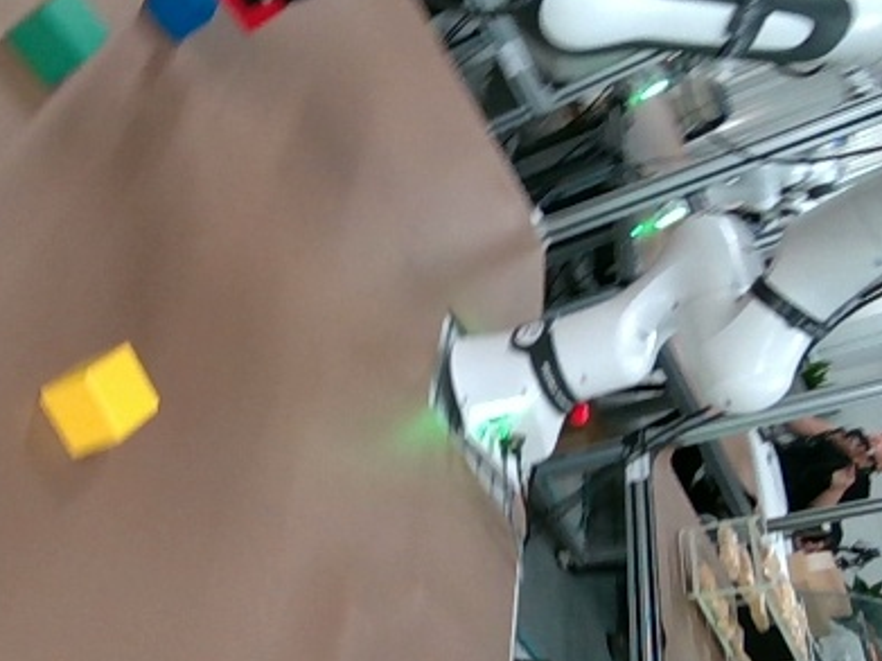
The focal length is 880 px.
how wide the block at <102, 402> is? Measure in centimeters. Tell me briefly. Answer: Maybe 7.1 cm.
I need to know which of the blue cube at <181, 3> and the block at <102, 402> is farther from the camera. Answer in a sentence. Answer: The blue cube, it's more distant.
